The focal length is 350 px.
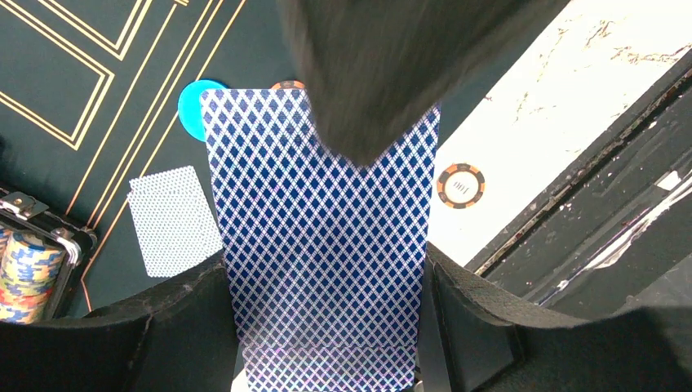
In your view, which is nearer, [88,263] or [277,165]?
[277,165]

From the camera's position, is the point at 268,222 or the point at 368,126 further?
the point at 268,222

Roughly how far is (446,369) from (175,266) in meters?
0.318

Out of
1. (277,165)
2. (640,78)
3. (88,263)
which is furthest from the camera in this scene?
(88,263)

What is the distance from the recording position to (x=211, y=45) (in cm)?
27.1

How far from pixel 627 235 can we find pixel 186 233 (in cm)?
40.4

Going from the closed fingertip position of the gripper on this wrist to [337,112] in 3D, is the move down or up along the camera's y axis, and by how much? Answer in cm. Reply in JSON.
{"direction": "up", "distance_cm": 3.6}

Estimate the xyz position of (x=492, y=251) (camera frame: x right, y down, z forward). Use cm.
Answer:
(13.4, 4.8, 32.9)

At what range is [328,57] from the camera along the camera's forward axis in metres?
0.064

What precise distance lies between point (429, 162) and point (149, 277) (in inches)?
13.54

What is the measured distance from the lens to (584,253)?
32.5 cm

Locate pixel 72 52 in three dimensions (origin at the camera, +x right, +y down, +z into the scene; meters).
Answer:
(-0.220, -0.117, 0.277)

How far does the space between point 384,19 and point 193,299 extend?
75 millimetres

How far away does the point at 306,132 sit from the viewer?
0.096 meters

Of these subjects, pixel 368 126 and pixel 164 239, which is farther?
pixel 164 239

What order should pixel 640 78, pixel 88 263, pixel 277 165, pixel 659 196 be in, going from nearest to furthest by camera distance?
pixel 277 165
pixel 640 78
pixel 659 196
pixel 88 263

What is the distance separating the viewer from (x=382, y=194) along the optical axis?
102 millimetres

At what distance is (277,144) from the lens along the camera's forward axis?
0.097m

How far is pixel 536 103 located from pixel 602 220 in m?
0.128

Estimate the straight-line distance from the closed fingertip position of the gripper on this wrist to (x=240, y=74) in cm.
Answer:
19.2

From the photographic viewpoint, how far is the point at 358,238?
0.350 ft

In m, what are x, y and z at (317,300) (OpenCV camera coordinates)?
(-0.010, 0.032, 0.114)

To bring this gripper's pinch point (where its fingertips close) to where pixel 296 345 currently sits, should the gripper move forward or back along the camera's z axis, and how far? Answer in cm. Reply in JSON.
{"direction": "back", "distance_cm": 2.8}

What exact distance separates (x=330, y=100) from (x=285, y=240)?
52 millimetres

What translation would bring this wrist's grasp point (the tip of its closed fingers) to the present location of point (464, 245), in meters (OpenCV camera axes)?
(0.114, 0.023, 0.177)

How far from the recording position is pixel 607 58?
267mm

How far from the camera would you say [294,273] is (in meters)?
0.111
